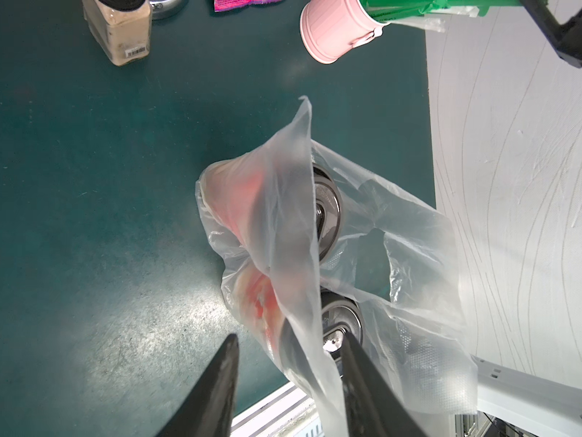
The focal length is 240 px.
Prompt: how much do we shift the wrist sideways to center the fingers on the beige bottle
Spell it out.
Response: left by fourteen centimetres

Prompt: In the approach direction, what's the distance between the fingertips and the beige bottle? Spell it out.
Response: nineteen centimetres

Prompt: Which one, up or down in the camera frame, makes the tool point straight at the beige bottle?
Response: up

